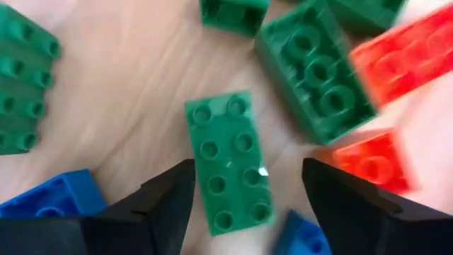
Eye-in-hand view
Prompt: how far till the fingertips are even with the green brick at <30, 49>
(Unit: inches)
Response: 0.6 in.

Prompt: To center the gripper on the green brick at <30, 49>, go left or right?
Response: From what I can see, left.

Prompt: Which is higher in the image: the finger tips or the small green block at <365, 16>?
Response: In the image, the small green block at <365, 16> appears higher than the finger tips.

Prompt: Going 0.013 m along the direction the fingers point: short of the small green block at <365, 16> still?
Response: Yep

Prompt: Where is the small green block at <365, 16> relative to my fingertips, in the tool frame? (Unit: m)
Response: It's 0.057 m to the right, 0.068 m up and 0.030 m forward in the gripper's frame.

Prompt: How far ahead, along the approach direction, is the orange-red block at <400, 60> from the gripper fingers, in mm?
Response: I'd say 22 mm.

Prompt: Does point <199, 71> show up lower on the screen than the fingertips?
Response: Nope.

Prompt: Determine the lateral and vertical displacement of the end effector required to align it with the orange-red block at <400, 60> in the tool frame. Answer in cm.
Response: To center the orange-red block at <400, 60> on the tool axis, the gripper moves 7.5 cm to the right and 4.8 cm up.

